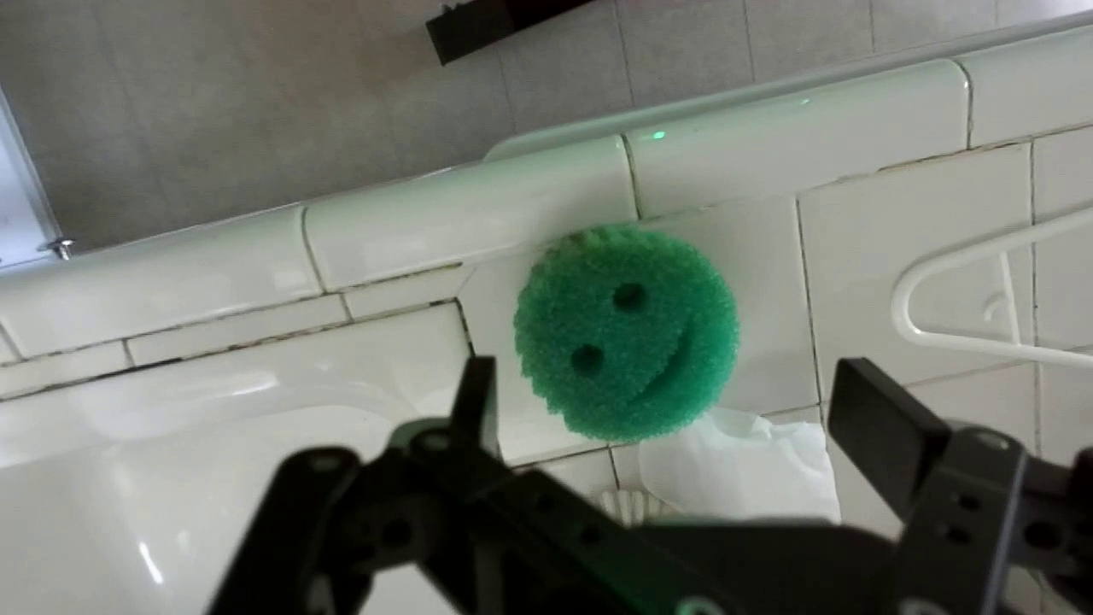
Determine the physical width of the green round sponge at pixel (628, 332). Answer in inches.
Around 3.8 inches across.
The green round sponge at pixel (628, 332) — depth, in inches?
Approximately 10.6 inches.
